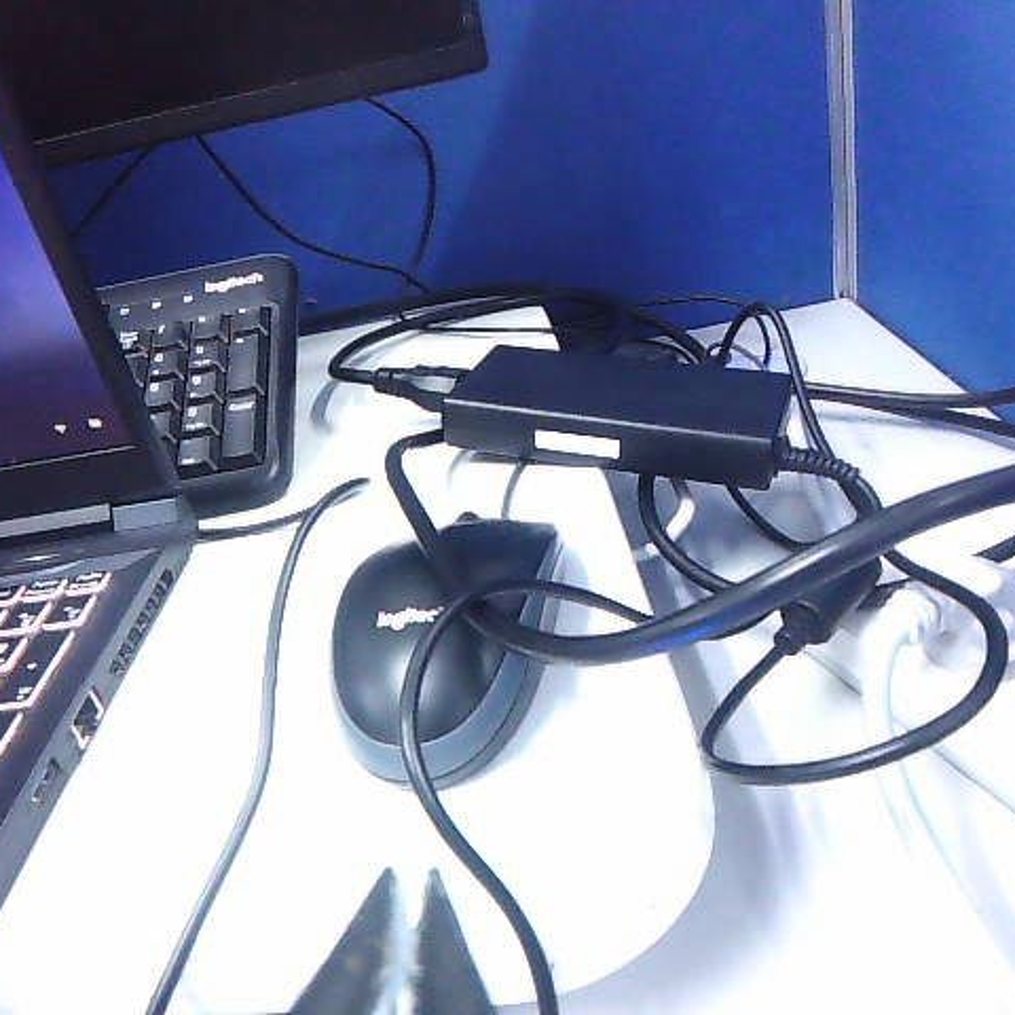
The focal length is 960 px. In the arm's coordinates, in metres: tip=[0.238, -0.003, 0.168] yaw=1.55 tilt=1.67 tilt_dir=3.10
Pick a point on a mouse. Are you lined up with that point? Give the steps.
Mouse: at (381, 665)
Spot straight below the gripper: below the image
Error right in the image ~ -0.041 m
Error up in the image ~ 0.141 m
Image right, in the arm's axes = (cos(yaw), sin(yaw)) = (cos(1.55), sin(1.55)) = (0.021, 1.000)
Image up, in the arm's axes = (-sin(yaw), cos(yaw)) = (-1.000, 0.021)
Move = error right * image right + error up * image up = -0.041 * (0.021, 1.000) + 0.141 * (-1.000, 0.021) = (-0.142, -0.038) m
Goal = tip + move = (0.238, -0.003) + (-0.142, -0.038) = (0.096, -0.041) m
Length of the move = sqrt((-0.142)**2 + (-0.038)**2) = 0.147 m
Lined up (within 0.02 m)? 0.147 >= 0.02, so no
